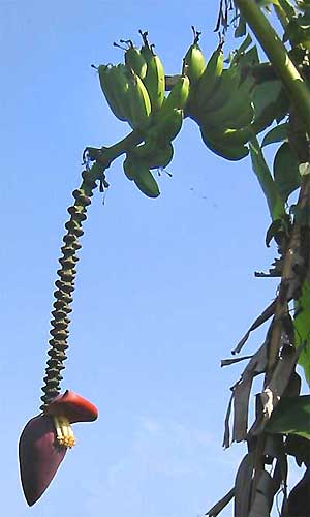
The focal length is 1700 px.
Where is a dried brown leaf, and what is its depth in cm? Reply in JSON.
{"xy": [256, 325], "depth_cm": 315.3}
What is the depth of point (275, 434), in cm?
298.7
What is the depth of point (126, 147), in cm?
311.5
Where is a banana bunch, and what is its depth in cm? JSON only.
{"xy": [148, 108], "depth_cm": 321.0}
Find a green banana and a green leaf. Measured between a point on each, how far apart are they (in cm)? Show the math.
Green banana: pixel (153, 74), depth ≈ 331.9 cm
Green leaf: pixel (267, 181), depth ≈ 333.0 cm
Offset across the image ≈ 30.4 cm
Depth offset = 333.0 − 331.9 = 1.1 cm
Total distance = √(offset across the image² + depth offset²) = √(30.4² + 1.1²) = 30.4 cm
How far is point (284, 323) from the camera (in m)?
3.055
